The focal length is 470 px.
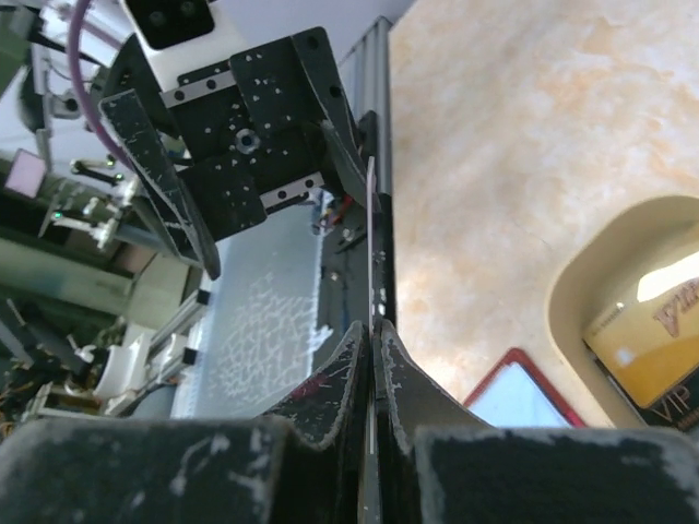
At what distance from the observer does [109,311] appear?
4725 millimetres

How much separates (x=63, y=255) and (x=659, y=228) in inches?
200.85

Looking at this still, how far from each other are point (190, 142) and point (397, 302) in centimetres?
23.0

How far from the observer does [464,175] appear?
0.423m

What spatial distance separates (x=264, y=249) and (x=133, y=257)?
457.5cm

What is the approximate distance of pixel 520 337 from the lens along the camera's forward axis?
12.19 inches

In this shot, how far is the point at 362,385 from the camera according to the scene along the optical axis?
0.314 ft

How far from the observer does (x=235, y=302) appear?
0.790 m

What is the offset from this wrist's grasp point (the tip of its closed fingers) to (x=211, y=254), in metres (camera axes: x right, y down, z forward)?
(-0.078, -0.025, 0.099)

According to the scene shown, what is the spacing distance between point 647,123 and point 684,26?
0.227ft

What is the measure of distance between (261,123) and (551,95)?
230 mm

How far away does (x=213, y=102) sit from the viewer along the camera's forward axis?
0.297 m

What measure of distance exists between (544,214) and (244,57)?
0.737ft

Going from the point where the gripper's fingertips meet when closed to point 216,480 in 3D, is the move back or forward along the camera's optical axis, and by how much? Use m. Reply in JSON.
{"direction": "back", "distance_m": 0.117}

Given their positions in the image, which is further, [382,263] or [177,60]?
[382,263]

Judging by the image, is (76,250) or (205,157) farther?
(76,250)

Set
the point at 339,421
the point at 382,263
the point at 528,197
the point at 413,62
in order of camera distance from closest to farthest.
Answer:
the point at 339,421
the point at 528,197
the point at 382,263
the point at 413,62

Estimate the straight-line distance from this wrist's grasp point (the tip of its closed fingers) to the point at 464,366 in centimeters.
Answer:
21.5

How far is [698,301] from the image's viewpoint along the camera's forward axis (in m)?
0.213

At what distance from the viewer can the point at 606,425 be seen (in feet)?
0.797

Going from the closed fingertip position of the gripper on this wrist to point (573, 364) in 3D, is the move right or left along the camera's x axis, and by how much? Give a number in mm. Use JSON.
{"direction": "right", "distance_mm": 108}

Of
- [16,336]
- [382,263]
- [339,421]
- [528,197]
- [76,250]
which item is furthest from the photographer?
[76,250]

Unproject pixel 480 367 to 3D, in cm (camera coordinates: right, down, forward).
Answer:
(9.3, 7.5, 32.9)

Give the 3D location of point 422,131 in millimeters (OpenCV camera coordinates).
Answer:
(80, -142, 511)

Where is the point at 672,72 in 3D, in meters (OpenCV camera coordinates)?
(0.205, -0.121, 0.283)

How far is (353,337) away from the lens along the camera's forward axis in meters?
0.124

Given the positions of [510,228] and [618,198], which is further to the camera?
[510,228]
